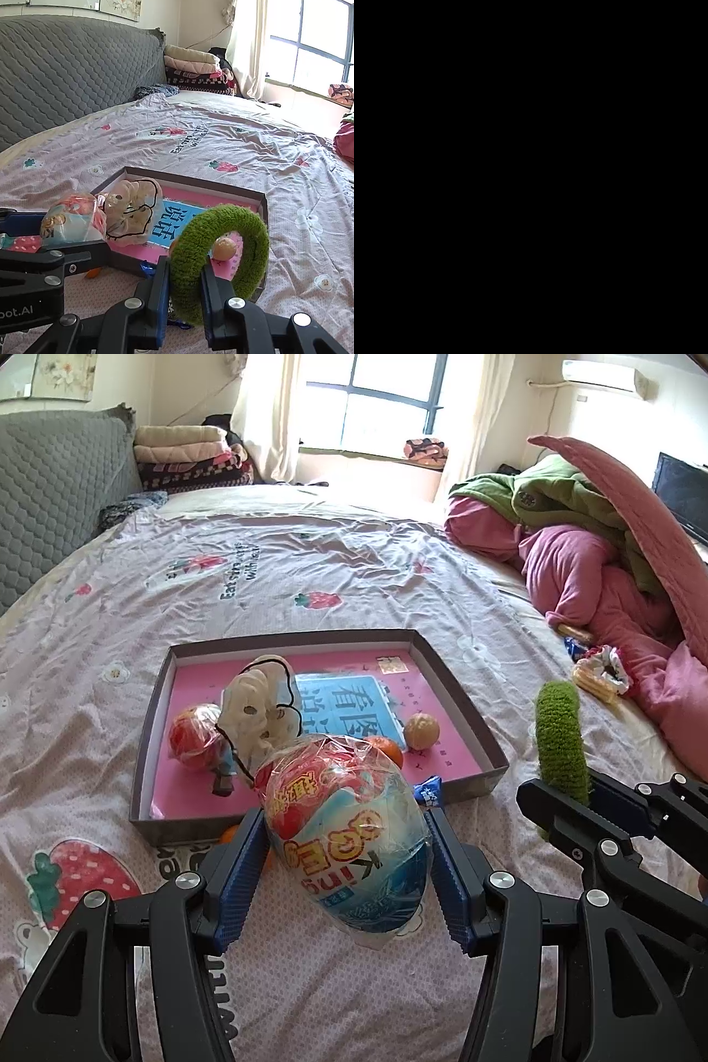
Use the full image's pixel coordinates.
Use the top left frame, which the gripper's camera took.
Q1. farther from camera: the point at column 273, row 265 or the point at column 116, row 130?
A1. the point at column 116, row 130

Q2. The point at column 115, row 162 or the point at column 289, row 49, farther from camera?
A2. the point at column 289, row 49

Q3. How far is the point at column 351, row 187 from me, looking through this camera? A rough figure will do.
A3. ~523 mm

Q4. How far into the scene is the point at column 168, row 230, counting from the camera? A rough figure will do.
A4. ~331 mm

Q5. What's the camera depth reading for the point at column 307, row 279? A rough figure will do.
A5. ~248 mm

Q6. How far apart are the point at column 307, row 279 and the point at column 168, row 230 in real space, point to point? A rough figure will do.
A6. ~234 mm

Q7. Using depth, how far is the point at column 273, row 265 from the point at column 289, row 49? A rough figure will do.
A7. ~3627 mm

